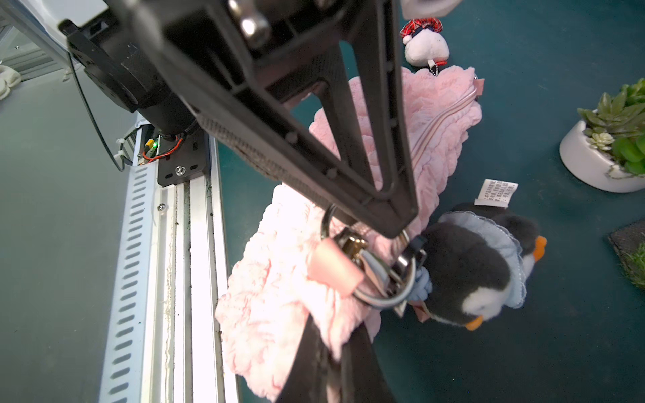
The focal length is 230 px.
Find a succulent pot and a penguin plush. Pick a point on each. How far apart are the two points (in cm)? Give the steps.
Succulent pot: pixel (590, 164), depth ≈ 22.8 cm
Penguin plush: pixel (484, 245), depth ≈ 15.1 cm
Difference across the image ≈ 17.3 cm
Depth difference = 22.8 - 15.1 = 7.7 cm
Distance = √(difference across the image² + depth difference²) = √(17.3² + 7.7²) = 18.9 cm
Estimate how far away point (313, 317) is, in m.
0.083
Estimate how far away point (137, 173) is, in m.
0.341
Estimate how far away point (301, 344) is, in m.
0.072
